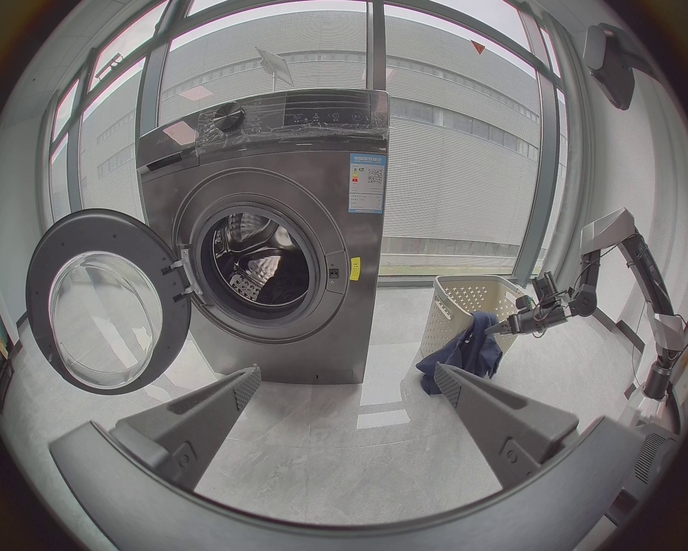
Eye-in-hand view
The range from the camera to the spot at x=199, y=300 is 44.8cm.
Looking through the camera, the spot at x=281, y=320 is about 47.2cm away.
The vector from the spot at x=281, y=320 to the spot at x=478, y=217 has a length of 143.9cm.
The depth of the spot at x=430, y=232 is 118.7cm.
